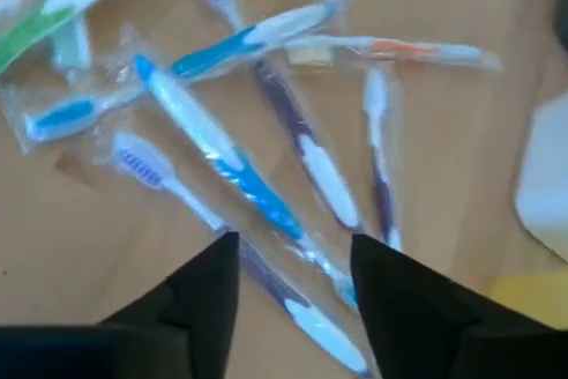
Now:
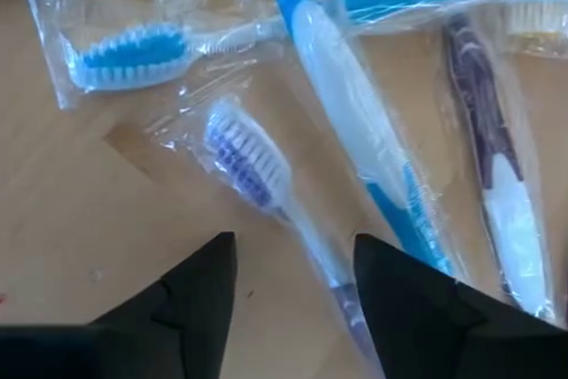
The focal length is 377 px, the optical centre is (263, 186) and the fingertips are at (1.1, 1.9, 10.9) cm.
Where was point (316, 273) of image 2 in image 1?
[200, 222]
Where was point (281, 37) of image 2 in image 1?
[146, 92]
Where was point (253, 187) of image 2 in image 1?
[148, 176]
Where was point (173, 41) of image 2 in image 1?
[85, 104]
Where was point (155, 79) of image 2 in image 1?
[78, 127]
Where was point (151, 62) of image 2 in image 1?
[75, 118]
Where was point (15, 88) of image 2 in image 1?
out of view
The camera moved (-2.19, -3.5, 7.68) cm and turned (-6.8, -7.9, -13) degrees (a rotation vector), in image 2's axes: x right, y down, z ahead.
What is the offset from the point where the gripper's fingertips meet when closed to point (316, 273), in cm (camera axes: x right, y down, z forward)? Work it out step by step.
In image 1: (200, 222)
Lens distortion: small
Corrected for the turn = (200, 222) rotated by (6.8, 7.9, 13) degrees = (251, 168)
Disparity in y = 168 − 273 = -105 px
Pixels from centre = 168 − 186 = -18 px
Depth = (focal length × move down − pixels from centre × move ahead) / disparity = (377 × (-3.5) − (-18) × 7.68) / (-105) = (-1319.5 − (-138.24)) / (-105) = -1181.26 / (-105) = 11.3 cm
Right of the camera = (x − centre x) × depth / focal length = (316 − 263) × 11.3 / 377 = 1.6 cm
Down from the camera = (y − centre y) × depth / focal length = (273 − 186) × 11.3 / 377 = 2.6 cm
Offset = (right, down, depth) − fingertips = (1.6, 2.6, 11.3) − (1.1, 1.9, 10.9) = (0.5, 0.7, 0.4) cm
Between the fingers? yes
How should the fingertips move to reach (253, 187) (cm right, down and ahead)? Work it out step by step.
In image 1: (148, 176)
Lens distortion: small
Corrected for the turn = (148, 176) rotated by (6.8, 7.9, 13) degrees = (211, 113)
Disparity in y = 113 − 187 = -74 px
Pixels from centre = 113 − 186 = -73 px
Depth = (focal length × move down − pixels from centre × move ahead) / disparity = (377 × (-3.5) − (-73) × 7.68) / (-74) = (-1319.5 − (-560.64)) / (-74) = -758.86 / (-74) = 10.3 cm
Right of the camera = (x − centre x) × depth / focal length = (253 − 263) × 10.3 / 377 = -0.3 cm
Down from the camera = (y − centre y) × depth / focal length = (187 − 186) × 10.3 / 377 = 0.0 cm
Offset = (right, down, depth) − fingertips = (-0.3, 0.0, 10.3) − (1.1, 1.9, 10.9) = (-1.4, -1.9, -0.6) cm
Between the fingers? no
